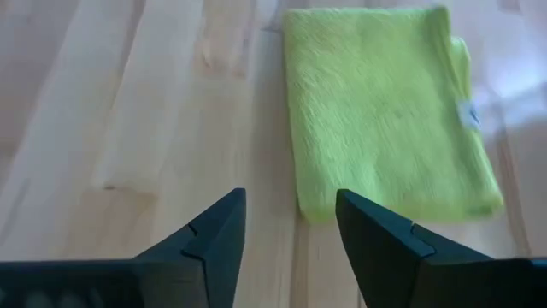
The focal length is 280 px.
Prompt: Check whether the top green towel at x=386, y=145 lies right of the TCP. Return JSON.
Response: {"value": true}

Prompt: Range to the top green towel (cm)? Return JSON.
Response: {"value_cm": 19.5}

